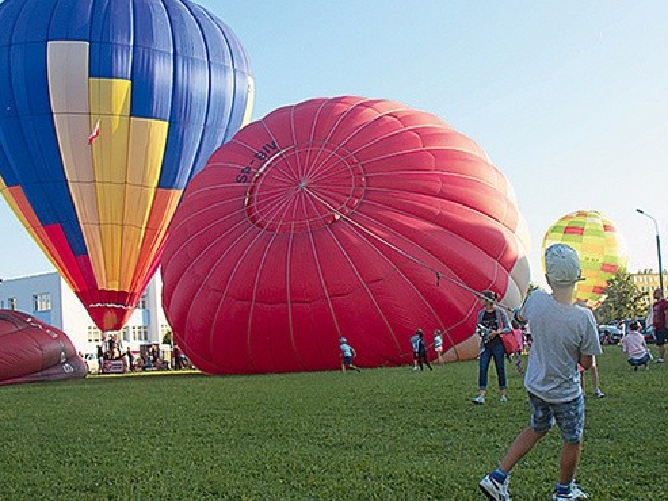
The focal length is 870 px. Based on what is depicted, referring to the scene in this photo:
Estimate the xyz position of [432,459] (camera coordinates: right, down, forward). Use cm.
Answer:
(67, 142, 588)

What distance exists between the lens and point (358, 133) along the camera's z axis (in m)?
18.9

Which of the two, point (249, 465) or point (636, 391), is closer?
point (249, 465)

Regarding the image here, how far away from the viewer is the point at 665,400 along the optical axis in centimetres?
850

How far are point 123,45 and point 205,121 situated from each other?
9.38 feet

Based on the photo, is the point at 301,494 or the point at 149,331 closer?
the point at 301,494

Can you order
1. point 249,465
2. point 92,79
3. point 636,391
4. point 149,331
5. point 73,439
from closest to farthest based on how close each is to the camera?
point 249,465 → point 73,439 → point 636,391 → point 92,79 → point 149,331

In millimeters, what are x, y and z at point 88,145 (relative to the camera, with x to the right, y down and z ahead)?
(-6348, -2720, 22791)

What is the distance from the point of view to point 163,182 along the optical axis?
2371 cm

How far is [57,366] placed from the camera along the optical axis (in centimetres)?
2124

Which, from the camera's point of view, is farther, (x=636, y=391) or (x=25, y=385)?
(x=25, y=385)

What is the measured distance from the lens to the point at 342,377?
1502 cm

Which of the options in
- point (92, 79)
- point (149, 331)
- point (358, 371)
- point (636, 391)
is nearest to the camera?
point (636, 391)

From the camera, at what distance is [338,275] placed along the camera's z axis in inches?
681

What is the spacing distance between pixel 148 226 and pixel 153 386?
915 cm

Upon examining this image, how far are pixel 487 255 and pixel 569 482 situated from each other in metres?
13.8

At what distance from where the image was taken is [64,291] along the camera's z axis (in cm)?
5562

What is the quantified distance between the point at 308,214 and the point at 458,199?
322 cm

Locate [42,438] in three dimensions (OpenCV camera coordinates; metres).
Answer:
(-2.65, 1.71, 8.02)

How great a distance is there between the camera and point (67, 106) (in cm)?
2265

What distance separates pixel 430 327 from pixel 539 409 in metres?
12.8

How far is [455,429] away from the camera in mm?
7305

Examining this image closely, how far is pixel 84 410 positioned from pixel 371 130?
1035 cm
